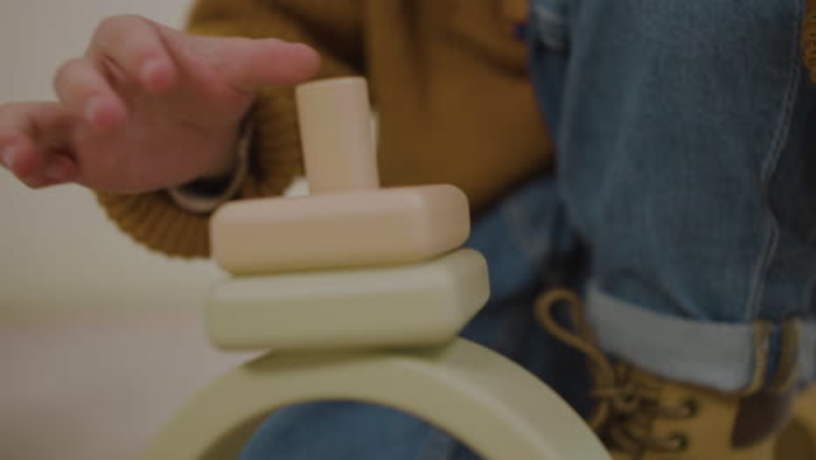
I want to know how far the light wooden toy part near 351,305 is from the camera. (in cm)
26.7 centimetres

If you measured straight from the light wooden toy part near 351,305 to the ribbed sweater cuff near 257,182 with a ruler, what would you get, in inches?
5.7 inches

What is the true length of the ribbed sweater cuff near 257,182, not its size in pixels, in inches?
3.0 inches

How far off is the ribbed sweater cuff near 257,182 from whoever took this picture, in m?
0.398 metres

